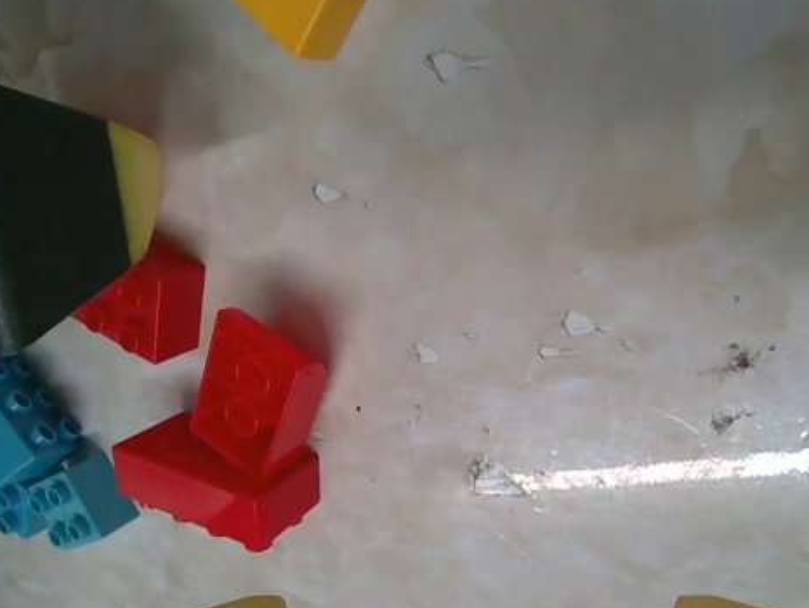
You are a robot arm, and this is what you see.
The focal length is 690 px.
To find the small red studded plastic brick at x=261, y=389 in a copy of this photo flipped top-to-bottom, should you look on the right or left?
left
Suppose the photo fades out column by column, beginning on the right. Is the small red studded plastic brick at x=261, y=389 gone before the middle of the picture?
no
